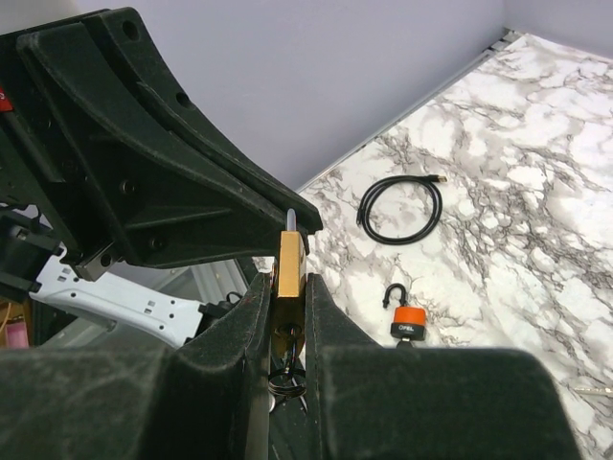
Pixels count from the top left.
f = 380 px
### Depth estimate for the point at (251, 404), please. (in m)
0.078 meters

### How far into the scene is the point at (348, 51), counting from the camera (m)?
0.674 meters

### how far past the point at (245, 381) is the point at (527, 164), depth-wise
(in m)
0.523 meters

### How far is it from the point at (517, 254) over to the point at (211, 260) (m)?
0.491 meters

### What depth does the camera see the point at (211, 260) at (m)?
0.173 meters

